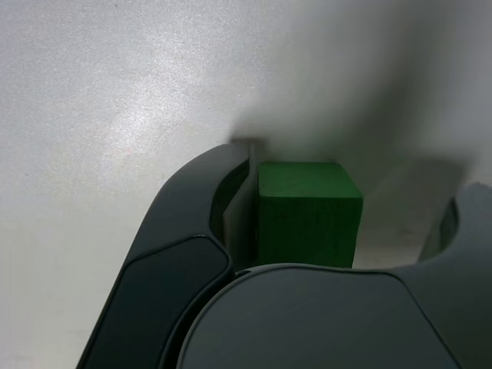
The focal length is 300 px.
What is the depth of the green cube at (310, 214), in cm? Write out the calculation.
Physical span: about 3.5 cm
Endpoints: (258, 212), (360, 216)
Span in pixels = sqrt((360 - 258)^2 + (216 - 212)^2) = 102 px
Distance from the camera = focal length * physical span / span in pixels = 300 * 3.5 / 102 = 10.3 cm
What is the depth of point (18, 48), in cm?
12.3
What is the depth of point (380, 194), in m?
0.14
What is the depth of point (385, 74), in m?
0.12
